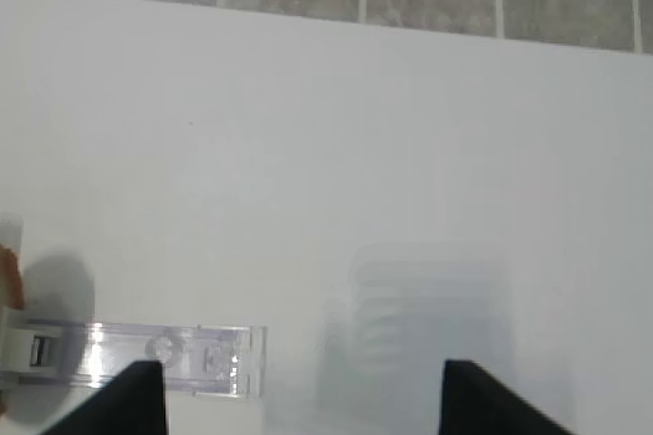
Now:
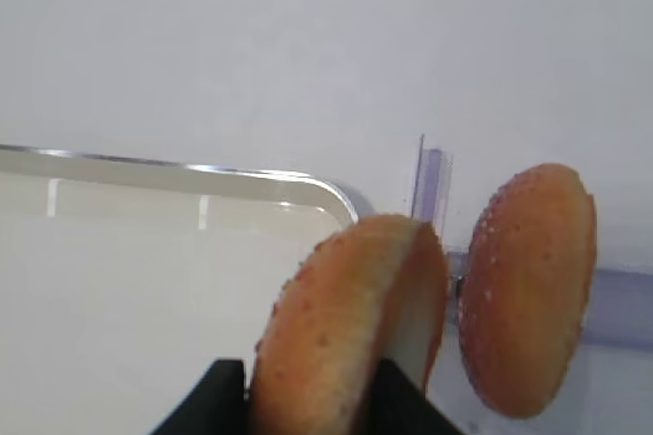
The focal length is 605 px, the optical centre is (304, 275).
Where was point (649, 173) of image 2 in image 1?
[129, 245]
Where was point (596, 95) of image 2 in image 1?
[89, 183]
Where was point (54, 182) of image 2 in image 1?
out of view
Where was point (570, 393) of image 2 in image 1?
hidden
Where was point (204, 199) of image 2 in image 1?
out of view
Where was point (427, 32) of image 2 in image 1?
out of view
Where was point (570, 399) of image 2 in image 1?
hidden
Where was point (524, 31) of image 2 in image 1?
[31, 130]
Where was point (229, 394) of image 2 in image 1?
on the gripper
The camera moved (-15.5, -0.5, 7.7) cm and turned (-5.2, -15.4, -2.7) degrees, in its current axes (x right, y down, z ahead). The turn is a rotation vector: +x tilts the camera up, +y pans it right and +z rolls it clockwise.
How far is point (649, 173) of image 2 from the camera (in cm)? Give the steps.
Match in image 1: (129, 245)
Lens distortion: small
Corrected for the turn = (129, 245) rotated by (5.2, 15.4, 2.7) degrees = (298, 187)
Disparity in x = 298 − 649 = -351 px
Pixels from centre = 298 − 304 = -6 px
Depth = (focal length × move right − pixels from centre × move ahead) ÷ disparity = (605 × (-15.5) − (-6) × 7.7) ÷ (-351) = (-9377.5 − (-46.2)) ÷ (-351) = -9331.3 ÷ (-351) = 26.6 cm
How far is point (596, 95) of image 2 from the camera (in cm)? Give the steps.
Match in image 1: (89, 183)
Lens distortion: small
Corrected for the turn = (89, 183) rotated by (5.2, 15.4, 2.7) degrees = (263, 126)
Disparity in x = 263 − 596 = -333 px
Pixels from centre = 263 − 304 = -41 px
Depth = (focal length × move right − pixels from centre × move ahead) ÷ disparity = (605 × (-15.5) − (-41) × 7.7) ÷ (-333) = (-9377.5 − (-315.7)) ÷ (-333) = -9061.8 ÷ (-333) = 27.2 cm
